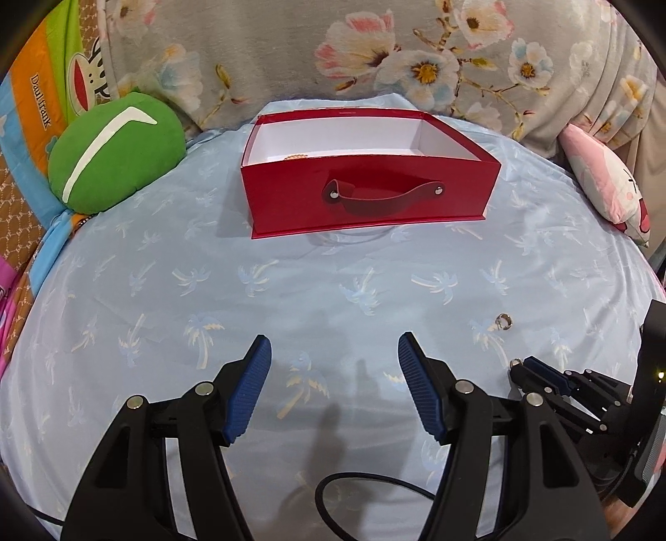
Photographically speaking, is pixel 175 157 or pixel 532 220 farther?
pixel 175 157

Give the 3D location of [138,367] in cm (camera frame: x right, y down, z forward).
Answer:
(-18.2, 9.1, 17.6)

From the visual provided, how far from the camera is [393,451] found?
0.14 m

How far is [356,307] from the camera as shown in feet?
0.75

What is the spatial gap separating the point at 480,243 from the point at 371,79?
1.534 feet

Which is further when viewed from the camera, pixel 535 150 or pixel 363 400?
pixel 535 150

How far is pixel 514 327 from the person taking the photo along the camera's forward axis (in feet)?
0.68

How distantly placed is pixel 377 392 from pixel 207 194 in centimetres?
37.4

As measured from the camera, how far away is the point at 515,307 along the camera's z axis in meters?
0.22

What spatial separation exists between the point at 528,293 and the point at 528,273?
0.04 metres

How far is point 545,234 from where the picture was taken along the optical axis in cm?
31.1

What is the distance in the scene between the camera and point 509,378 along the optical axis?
6.81 inches

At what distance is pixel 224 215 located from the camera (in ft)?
1.08

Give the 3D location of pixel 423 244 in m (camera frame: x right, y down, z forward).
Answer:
(0.106, -0.030, 0.288)

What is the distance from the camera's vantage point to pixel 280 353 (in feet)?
0.65

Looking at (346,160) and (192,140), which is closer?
(346,160)

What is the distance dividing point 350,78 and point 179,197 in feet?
1.50

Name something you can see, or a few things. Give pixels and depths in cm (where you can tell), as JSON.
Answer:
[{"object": "floral blanket", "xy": [333, 50], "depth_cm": 41.0}, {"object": "red open box", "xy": [366, 196]}, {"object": "pink pillow", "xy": [608, 175]}, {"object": "black cable", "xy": [375, 495]}, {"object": "green plush cushion", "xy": [117, 150]}]
